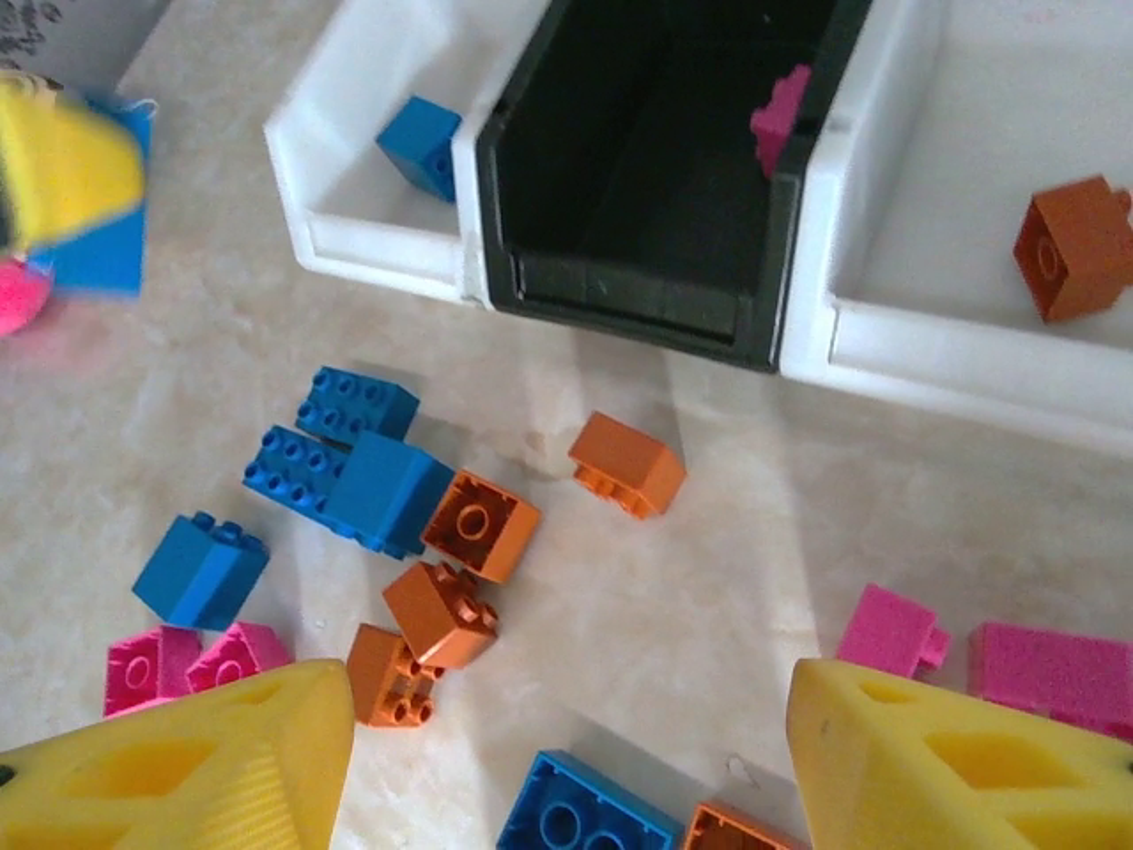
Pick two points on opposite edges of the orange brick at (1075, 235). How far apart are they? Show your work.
Actual span ≈ 4.2 cm
Opposite edges: (1063, 185), (1095, 313)
Span in the image = √((1095 − 1063)² + (313 − 185)²) = 132 px
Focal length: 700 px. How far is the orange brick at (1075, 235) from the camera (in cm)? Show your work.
Distance = focal length × actual span ÷ span in the image = 700 × 4.2 ÷ 132 = 22.3 cm
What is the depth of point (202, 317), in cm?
40.7
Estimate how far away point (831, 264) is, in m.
0.207
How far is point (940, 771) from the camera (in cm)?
6.3
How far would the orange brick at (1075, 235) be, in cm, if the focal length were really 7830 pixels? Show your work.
Distance = focal length × actual span ÷ span in the image = 7830 × 4.2 ÷ 132 = 249.1 cm
